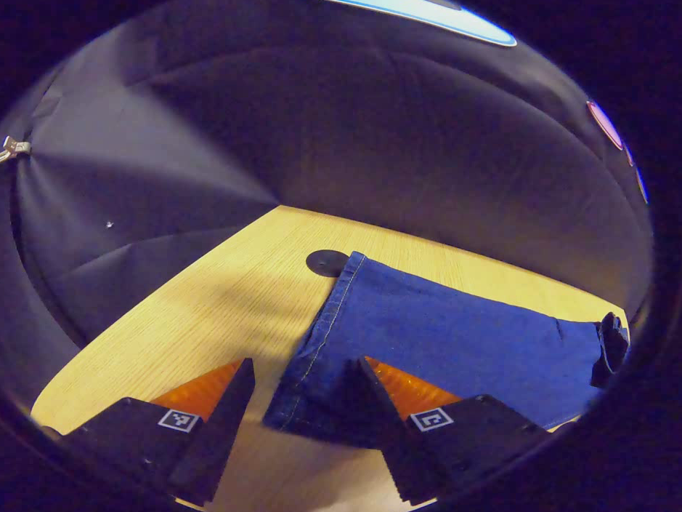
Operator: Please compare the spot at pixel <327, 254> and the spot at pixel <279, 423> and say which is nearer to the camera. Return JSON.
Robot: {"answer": "spot at pixel <279, 423>"}
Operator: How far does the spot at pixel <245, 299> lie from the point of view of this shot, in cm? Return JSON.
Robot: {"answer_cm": 21.0}
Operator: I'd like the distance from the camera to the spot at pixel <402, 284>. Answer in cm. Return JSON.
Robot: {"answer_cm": 25.3}
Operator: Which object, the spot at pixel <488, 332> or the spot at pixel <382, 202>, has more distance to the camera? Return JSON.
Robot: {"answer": "spot at pixel <382, 202>"}
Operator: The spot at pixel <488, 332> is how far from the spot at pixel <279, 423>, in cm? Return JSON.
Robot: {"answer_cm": 23.1}
